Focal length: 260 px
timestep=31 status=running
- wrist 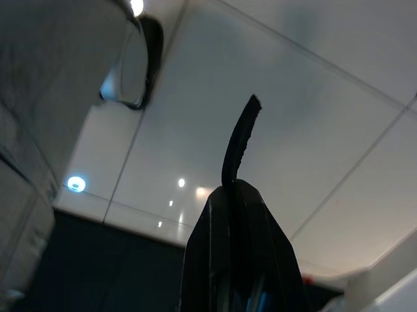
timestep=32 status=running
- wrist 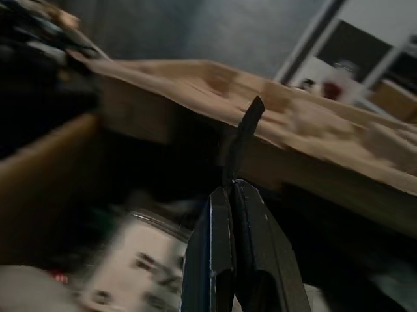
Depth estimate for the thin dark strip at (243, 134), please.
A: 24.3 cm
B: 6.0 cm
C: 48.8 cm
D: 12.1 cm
D
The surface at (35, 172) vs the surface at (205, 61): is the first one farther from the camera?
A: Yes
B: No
B
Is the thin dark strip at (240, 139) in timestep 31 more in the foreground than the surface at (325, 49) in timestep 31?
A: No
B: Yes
B
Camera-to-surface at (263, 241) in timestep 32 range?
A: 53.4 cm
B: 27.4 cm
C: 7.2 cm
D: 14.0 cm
C
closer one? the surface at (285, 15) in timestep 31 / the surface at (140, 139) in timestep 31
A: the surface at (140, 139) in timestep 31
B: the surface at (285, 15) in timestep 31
B
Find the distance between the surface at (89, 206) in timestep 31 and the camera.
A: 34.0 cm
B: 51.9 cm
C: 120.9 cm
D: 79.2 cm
D
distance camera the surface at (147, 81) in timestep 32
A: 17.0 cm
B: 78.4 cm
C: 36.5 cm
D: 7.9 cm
A
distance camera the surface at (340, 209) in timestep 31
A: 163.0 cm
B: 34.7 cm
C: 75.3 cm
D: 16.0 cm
C
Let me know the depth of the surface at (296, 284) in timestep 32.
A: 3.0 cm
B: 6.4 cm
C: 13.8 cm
B
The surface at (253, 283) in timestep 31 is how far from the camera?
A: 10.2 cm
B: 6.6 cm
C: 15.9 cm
B
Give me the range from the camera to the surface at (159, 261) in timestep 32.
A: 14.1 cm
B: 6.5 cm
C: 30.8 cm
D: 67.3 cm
A
